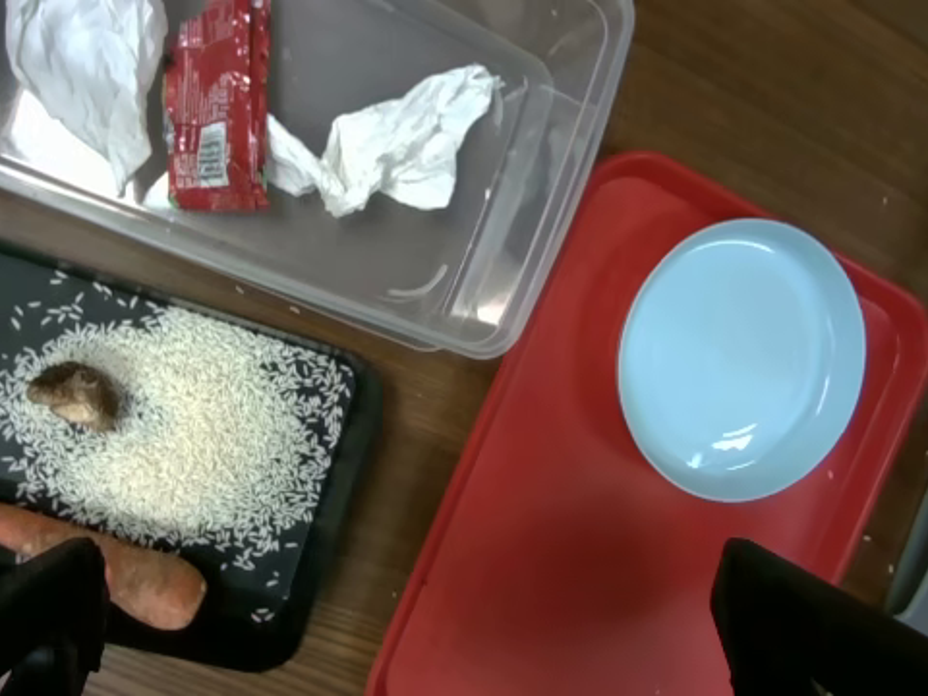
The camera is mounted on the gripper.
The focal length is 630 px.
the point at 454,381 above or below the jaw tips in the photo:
above
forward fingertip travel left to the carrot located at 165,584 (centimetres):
17.3
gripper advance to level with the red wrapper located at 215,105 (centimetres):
27.8
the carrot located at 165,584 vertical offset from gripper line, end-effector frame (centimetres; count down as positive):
+18.7
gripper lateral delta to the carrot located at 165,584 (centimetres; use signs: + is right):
-13.3
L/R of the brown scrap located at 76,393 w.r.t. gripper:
left
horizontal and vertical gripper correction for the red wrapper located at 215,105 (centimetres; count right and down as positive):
-10.4, -4.3
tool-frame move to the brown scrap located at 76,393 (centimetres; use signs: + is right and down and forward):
-17.3, +8.8, +20.5
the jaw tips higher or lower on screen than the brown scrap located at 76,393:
lower
